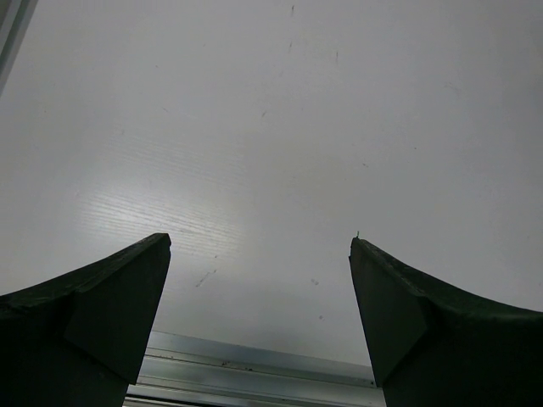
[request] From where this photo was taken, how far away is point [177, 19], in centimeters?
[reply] Its depth is about 41.1 centimeters.
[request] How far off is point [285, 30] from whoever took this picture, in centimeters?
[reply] Estimated at 43.3 centimeters.
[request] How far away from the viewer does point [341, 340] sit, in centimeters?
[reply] About 38.0 centimeters.
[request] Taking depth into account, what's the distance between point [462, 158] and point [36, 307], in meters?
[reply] 0.493 meters or so.
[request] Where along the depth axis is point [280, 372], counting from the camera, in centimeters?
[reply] 37.1 centimeters or so.
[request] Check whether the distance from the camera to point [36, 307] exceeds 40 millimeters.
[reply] yes
